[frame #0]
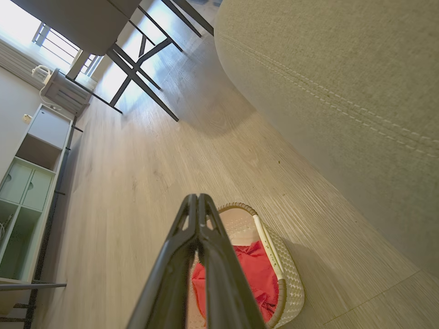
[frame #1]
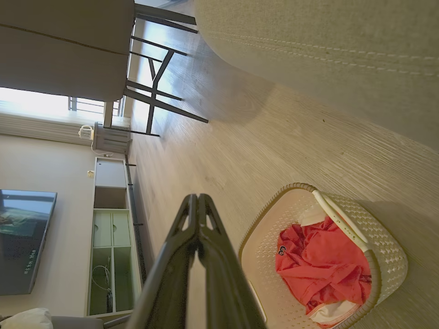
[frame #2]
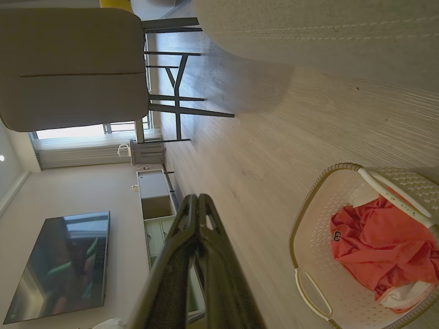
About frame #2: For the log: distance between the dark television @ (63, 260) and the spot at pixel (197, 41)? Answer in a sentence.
My estimate is 2.262 m.
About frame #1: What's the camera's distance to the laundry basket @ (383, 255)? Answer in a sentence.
The depth is 0.330 m.
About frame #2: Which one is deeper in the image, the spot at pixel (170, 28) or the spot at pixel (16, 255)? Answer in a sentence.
The spot at pixel (16, 255), it's more distant.
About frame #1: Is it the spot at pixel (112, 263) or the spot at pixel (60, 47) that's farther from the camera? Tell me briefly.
The spot at pixel (112, 263), by depth.
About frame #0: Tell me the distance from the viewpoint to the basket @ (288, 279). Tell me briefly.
Approximately 0.351 m.
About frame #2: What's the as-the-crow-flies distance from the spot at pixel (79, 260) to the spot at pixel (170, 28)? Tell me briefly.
Roughly 2.164 m in a straight line.
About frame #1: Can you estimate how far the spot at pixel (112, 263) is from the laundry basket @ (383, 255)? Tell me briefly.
Roughly 1.877 m in a straight line.
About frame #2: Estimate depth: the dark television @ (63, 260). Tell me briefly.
Looks like 2.003 m.
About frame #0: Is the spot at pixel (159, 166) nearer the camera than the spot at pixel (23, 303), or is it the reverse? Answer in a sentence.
The closer one is the spot at pixel (159, 166).
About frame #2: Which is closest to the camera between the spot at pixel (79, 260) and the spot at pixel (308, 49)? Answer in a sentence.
The spot at pixel (308, 49) is nearer.
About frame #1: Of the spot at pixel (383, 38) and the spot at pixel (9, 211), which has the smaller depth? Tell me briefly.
The spot at pixel (383, 38).
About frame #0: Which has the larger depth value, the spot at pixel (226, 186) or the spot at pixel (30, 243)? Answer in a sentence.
That's the spot at pixel (30, 243).
